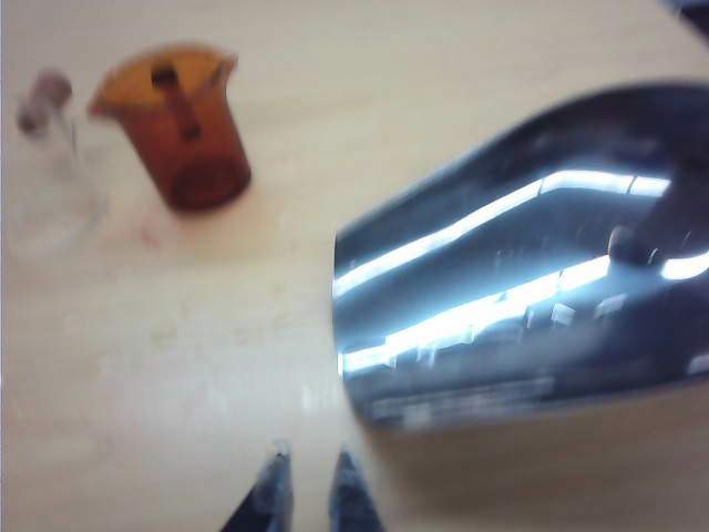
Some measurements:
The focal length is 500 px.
How far is pixel x=380, y=501 from me, looking through this camera in millimeters? 161 mm
How far from the camera would you say pixel x=284, y=53 is in millimeters? 367 mm
Does pixel x=484, y=228 fall at a range of less than 500 mm from the camera? yes
Report the depth value at pixel x=249, y=264. Use millimeters. 236 mm
Which is further into the scene, pixel x=438, y=163 or pixel x=573, y=126? pixel x=438, y=163
Let me know the depth of pixel x=523, y=151. Use millimeters. 207 mm
